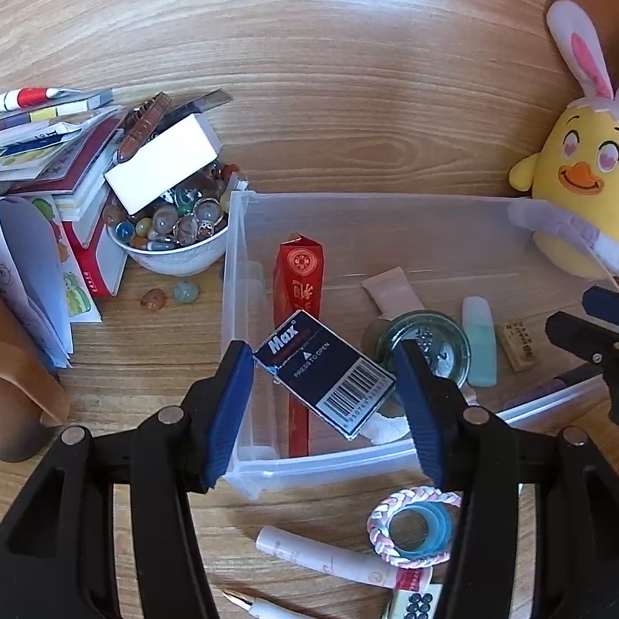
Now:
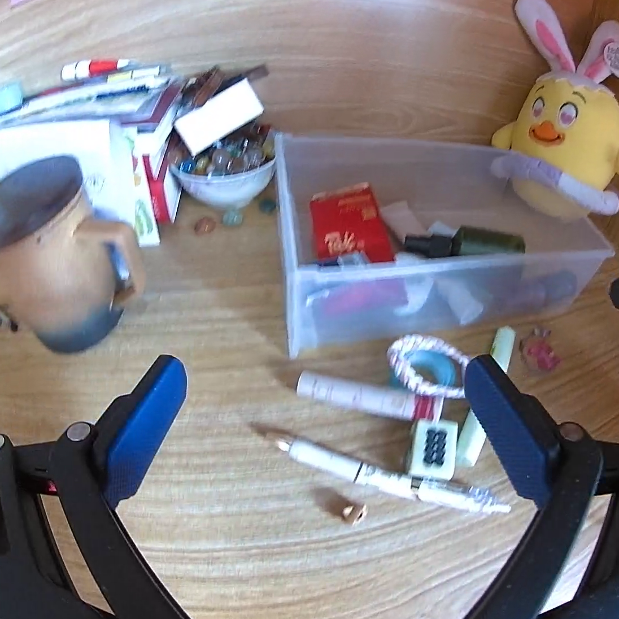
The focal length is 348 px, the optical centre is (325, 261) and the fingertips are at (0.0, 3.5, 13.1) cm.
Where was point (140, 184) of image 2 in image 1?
[67, 257]
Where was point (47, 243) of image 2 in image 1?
out of view
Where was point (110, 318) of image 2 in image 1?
[43, 432]
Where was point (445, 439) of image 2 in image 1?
[430, 604]
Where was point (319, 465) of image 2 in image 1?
out of view
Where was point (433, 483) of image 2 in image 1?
out of view
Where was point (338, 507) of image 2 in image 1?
out of view
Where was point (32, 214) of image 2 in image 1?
out of view
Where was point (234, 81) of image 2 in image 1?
[181, 115]
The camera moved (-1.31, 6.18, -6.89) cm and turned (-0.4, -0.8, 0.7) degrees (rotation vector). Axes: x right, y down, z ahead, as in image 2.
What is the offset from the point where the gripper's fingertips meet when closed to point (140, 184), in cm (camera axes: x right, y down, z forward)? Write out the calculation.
In image 1: (67, 257)
Lens distortion: too large to triangulate
Depth ≈ 25.2 cm
Right of the camera ≈ -15.2 cm
Down from the camera ≈ -6.3 cm
Offset = (right, down, depth) - fingertips = (-15.2, -6.3, 25.2) - (0.0, 3.5, 13.1) = (-15.2, -9.8, 12.1) cm
Would the fingertips close on that exact spot? no
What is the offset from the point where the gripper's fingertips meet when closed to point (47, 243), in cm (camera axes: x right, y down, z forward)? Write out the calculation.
In image 1: out of view, so can't triangulate
Depth ≈ 14.2 cm
Right of the camera ≈ -14.9 cm
Down from the camera ≈ -1.0 cm
Offset = (right, down, depth) - fingertips = (-14.9, -1.0, 14.2) - (0.0, 3.5, 13.1) = (-14.9, -4.5, 1.1) cm
Would the fingertips close on that exact spot? no
